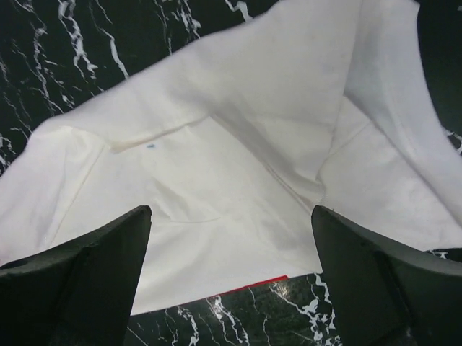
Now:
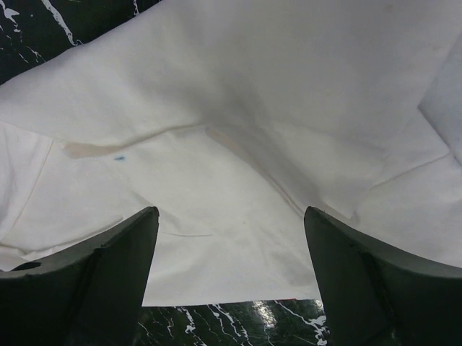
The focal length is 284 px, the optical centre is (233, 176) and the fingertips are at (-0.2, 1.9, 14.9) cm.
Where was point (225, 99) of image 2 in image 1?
[222, 100]
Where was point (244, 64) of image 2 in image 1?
[234, 77]
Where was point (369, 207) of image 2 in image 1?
[329, 174]
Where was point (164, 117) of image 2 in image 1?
[183, 115]
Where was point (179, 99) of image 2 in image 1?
[194, 102]
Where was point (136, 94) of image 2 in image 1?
[166, 99]
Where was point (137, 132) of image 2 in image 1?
[164, 128]
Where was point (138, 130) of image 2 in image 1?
[165, 127]
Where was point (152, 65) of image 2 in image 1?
[178, 81]
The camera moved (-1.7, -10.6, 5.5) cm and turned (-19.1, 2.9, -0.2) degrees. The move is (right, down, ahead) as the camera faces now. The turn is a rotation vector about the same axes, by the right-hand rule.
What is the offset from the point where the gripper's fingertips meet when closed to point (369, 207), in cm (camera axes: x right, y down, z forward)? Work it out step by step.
Match in image 1: (329, 174)
Lens distortion: small
Corrected for the turn = (329, 174) rotated by (19.1, -2.9, 0.2) degrees = (319, 77)
Shift in y = 77 - 207 = -130 px
Pixels from centre = 77 - 176 = -99 px
Depth = (focal length * move down - pixels from centre * move ahead) / shift = (284 * (-10.6) - (-99) * 5.5) / (-130) = (-3010.4 - (-544.5)) / (-130) = -2465.9 / (-130) = 19.0 cm
Right of the camera = (x - centre x) * depth / focal length = (369 - 233) * 19.0 / 284 = 9.1 cm
Down from the camera = (y - centre y) * depth / focal length = (207 - 176) * 19.0 / 284 = 2.1 cm
Offset = (right, down, depth) - fingertips = (9.1, 2.1, 19.0) - (-0.2, 1.9, 14.9) = (9.3, 0.2, 4.1) cm
If I closed now, would that point be between the fingertips? no
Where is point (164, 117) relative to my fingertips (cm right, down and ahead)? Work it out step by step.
Match in image 1: (183, 115)
Lens distortion: small
Corrected for the turn = (183, 115) rotated by (19.1, -2.9, 0.2) degrees = (160, 2)
Shift in y = 2 - 117 = -115 px
Pixels from centre = 2 - 176 = -174 px
Depth = (focal length * move down - pixels from centre * move ahead) / shift = (284 * (-10.6) - (-174) * 5.5) / (-115) = (-3010.4 - (-957)) / (-115) = -2053.4 / (-115) = 17.9 cm
Right of the camera = (x - centre x) * depth / focal length = (164 - 233) * 17.9 / 284 = -4.3 cm
Down from the camera = (y - centre y) * depth / focal length = (117 - 176) * 17.9 / 284 = -3.7 cm
Offset = (right, down, depth) - fingertips = (-4.3, -3.7, 17.9) - (-0.2, 1.9, 14.9) = (-4.1, -5.6, 3.0) cm
If I closed now, would that point be between the fingertips? no
